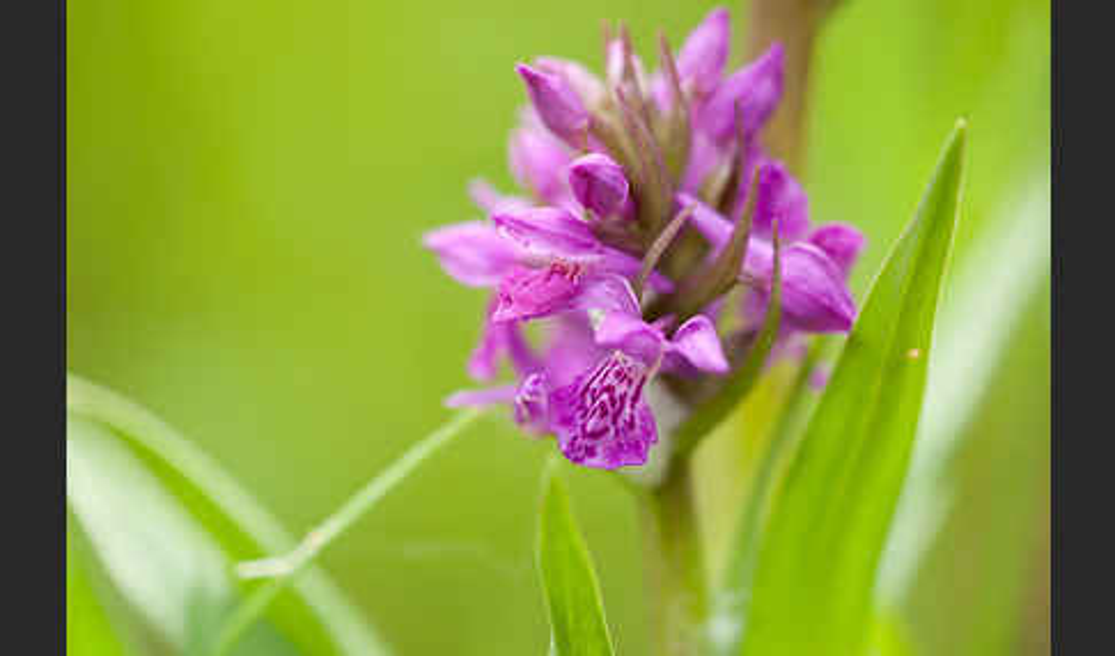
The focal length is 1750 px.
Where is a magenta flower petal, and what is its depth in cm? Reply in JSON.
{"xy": [606, 416], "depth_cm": 16.3}
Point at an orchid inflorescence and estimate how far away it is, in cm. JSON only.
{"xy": [641, 244], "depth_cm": 17.1}
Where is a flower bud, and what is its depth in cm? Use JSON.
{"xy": [556, 104], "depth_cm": 17.2}
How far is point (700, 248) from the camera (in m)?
0.175
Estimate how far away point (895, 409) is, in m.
0.169
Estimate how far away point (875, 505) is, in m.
0.175
